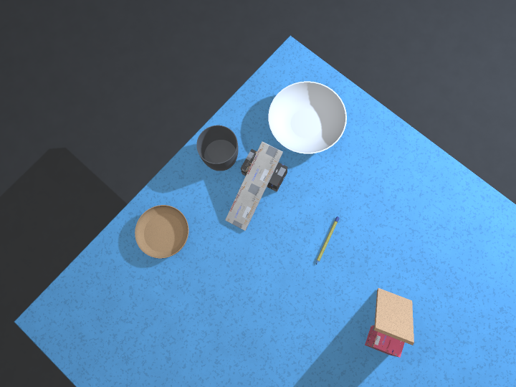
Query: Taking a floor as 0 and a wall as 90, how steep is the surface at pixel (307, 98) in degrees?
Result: 33 deg.
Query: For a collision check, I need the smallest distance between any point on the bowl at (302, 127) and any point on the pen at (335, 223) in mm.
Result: 159 millimetres.
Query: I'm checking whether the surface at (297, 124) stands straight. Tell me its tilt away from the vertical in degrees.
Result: 90 deg.
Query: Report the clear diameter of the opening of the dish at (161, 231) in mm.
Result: 125 millimetres.
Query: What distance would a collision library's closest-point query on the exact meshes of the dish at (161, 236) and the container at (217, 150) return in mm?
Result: 127 millimetres.
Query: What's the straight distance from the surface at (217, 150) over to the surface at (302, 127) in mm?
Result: 222 millimetres.
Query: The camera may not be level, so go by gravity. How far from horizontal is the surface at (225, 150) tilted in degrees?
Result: 0 deg.
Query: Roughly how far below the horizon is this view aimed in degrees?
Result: 75 deg.
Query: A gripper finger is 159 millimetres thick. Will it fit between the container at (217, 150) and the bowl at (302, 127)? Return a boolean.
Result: False
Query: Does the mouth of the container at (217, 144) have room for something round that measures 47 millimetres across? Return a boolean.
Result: True
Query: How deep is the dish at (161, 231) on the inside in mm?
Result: 20 millimetres.
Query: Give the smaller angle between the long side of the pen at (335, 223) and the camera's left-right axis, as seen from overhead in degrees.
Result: 64 deg.
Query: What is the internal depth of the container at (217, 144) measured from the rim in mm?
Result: 74 millimetres.
